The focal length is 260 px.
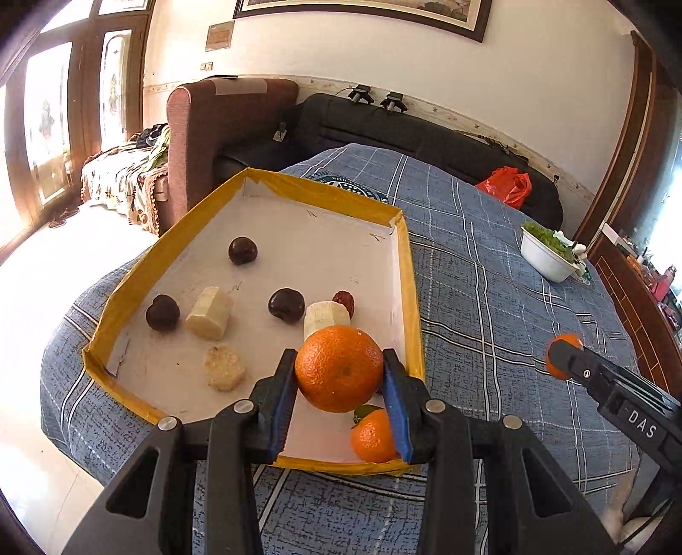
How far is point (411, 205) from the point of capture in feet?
1.512

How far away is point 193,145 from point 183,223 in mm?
1136

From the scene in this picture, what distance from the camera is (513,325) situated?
281 mm

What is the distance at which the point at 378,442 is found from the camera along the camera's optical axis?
5.15 inches

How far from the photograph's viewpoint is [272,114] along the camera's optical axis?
134.9cm

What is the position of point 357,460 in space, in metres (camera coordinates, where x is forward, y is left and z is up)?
(0.144, -0.011, -0.112)

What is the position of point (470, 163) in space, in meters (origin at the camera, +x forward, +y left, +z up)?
(1.281, -0.765, 0.726)

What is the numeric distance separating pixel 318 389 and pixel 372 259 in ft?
0.745

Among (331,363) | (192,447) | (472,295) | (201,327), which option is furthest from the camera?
(472,295)

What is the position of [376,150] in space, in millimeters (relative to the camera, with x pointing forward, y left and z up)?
(641, -100, 374)

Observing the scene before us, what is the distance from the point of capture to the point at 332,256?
0.959 ft

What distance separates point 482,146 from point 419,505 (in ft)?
5.686

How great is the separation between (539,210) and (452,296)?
150.4 centimetres

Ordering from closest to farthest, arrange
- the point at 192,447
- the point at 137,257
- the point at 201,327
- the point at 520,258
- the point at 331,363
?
the point at 192,447, the point at 331,363, the point at 201,327, the point at 137,257, the point at 520,258

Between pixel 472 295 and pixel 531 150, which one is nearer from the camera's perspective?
pixel 472 295

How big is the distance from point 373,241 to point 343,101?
4.920 feet

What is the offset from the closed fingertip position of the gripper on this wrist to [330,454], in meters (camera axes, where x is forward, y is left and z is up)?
(0.014, 0.006, -0.072)

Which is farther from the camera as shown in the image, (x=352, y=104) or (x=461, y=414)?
(x=352, y=104)

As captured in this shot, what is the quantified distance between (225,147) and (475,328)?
1448 millimetres

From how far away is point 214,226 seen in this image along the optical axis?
0.271m

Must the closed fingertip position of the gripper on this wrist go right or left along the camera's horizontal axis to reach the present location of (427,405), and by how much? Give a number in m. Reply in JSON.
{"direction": "right", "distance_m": 0.029}

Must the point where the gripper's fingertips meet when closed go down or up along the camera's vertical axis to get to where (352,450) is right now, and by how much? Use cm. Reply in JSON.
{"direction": "down", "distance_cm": 7.2}

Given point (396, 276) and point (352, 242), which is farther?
point (352, 242)

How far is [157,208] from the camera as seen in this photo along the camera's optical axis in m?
1.261

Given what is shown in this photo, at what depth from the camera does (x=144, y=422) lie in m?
0.119

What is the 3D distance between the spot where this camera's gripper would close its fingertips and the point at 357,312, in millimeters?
114

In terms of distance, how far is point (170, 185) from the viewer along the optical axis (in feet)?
3.737
